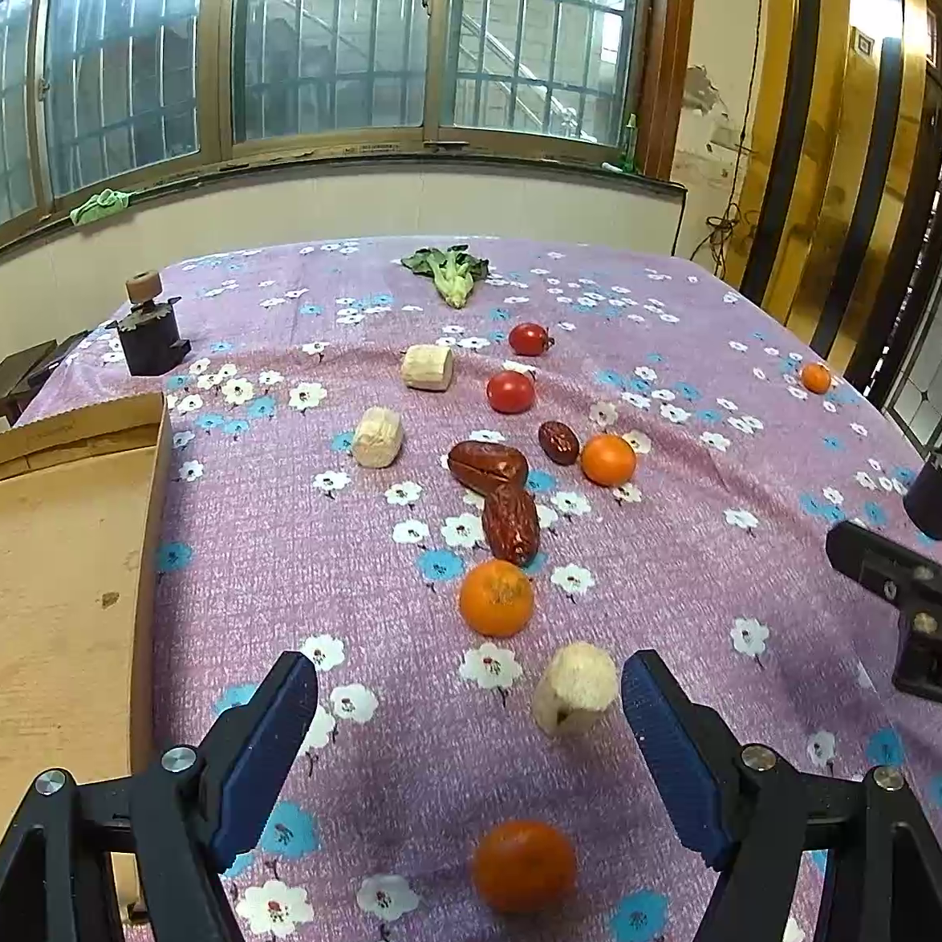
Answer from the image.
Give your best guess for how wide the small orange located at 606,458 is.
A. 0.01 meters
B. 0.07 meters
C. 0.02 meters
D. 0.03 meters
D

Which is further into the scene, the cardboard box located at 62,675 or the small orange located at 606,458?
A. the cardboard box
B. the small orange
B

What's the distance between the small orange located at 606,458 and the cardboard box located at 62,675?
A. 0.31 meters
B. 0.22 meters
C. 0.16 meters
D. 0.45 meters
A

